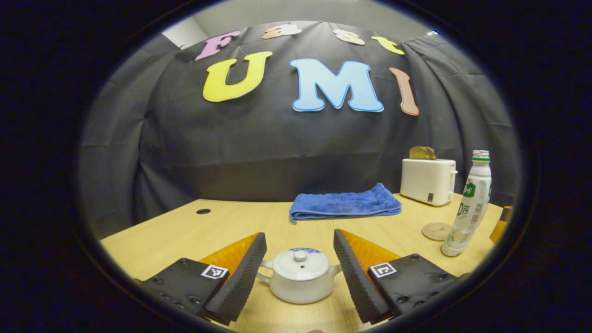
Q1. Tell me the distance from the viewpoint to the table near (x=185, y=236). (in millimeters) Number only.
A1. 265

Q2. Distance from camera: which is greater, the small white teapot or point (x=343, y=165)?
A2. point (x=343, y=165)

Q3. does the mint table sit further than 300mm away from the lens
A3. No mint table in this image.

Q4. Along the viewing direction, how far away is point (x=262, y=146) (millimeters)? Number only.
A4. 555

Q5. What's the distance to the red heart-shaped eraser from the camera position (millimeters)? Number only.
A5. Not in this picture.

